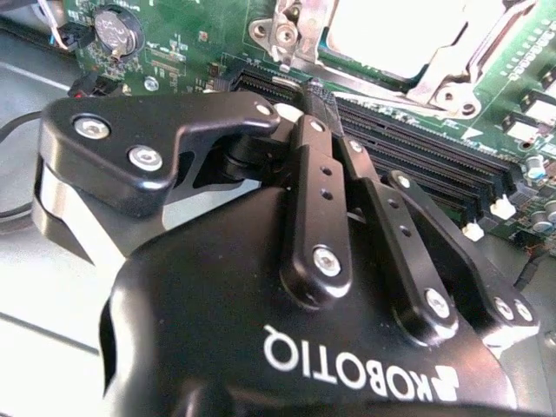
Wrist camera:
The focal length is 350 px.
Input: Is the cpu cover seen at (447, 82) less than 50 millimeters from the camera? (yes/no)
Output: no
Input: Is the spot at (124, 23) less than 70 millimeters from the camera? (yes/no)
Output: no
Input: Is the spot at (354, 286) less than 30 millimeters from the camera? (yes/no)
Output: no
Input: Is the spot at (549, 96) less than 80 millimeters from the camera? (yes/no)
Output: no
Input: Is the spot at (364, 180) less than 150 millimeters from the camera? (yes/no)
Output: yes
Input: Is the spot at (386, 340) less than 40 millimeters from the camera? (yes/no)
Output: no
